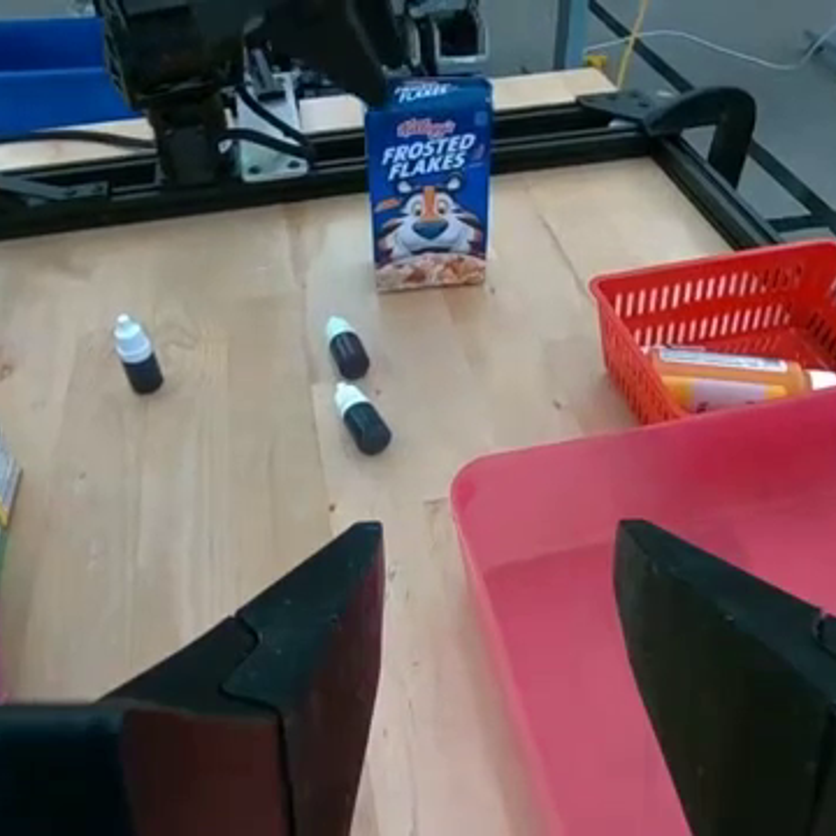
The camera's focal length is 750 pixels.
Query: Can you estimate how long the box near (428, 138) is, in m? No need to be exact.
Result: Probably 0.13 metres.
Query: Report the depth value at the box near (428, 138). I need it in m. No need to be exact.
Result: Around 0.42 metres.
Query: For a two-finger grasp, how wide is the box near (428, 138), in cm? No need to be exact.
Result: 7 centimetres
